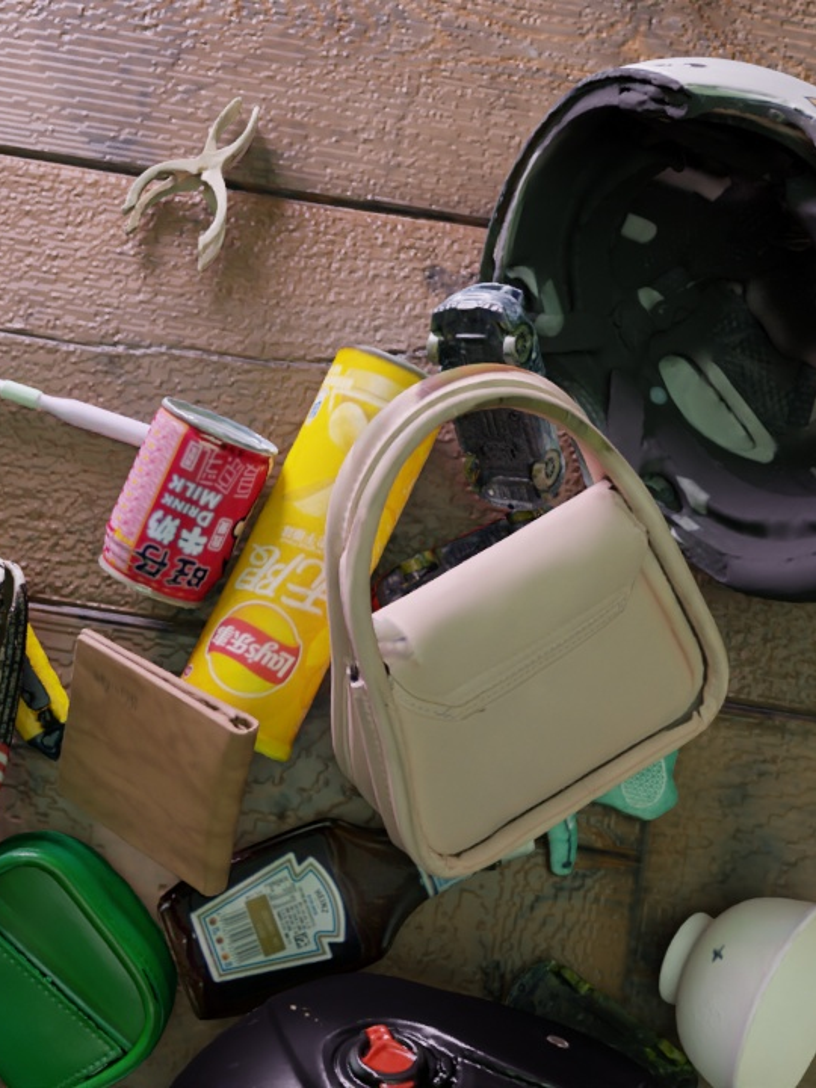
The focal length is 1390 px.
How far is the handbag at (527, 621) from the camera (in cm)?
65.3
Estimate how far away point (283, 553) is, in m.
0.69
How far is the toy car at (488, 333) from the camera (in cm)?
70.9
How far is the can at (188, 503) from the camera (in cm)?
72.3
